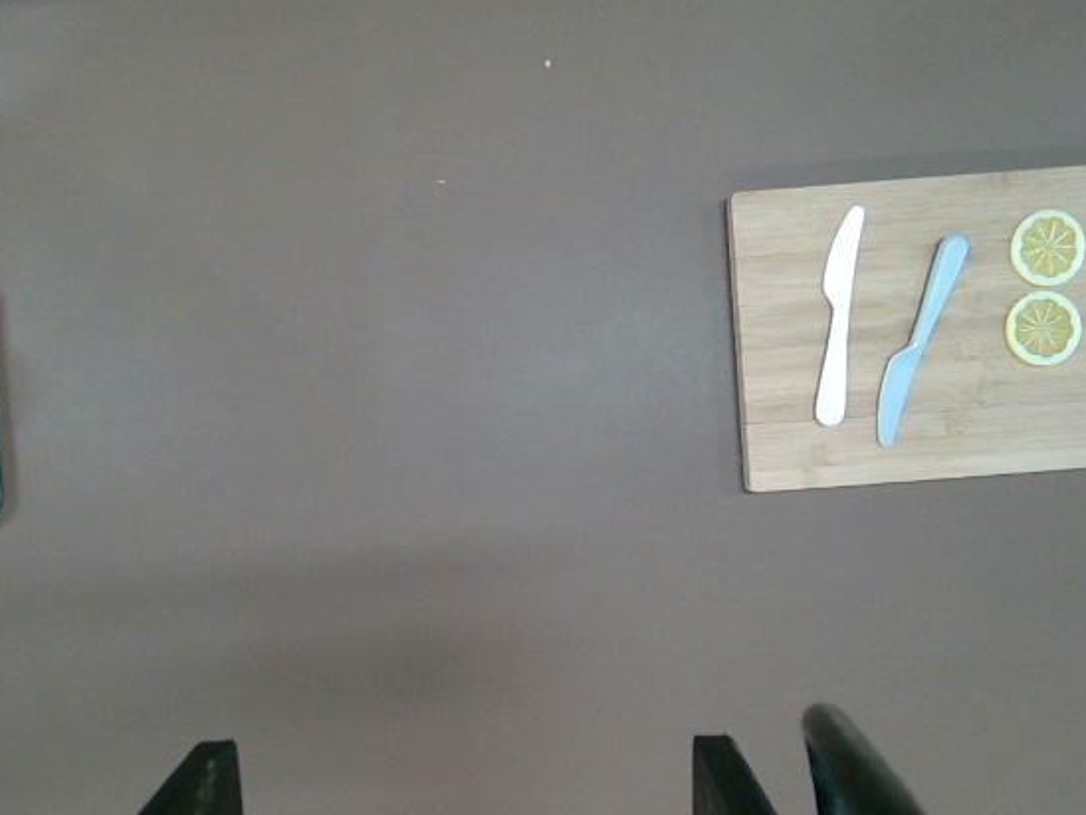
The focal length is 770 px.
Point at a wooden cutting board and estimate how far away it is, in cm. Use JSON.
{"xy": [983, 415], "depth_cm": 61.1}
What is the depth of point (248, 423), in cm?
63.2
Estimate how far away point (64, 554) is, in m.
0.64
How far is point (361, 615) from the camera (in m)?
0.64
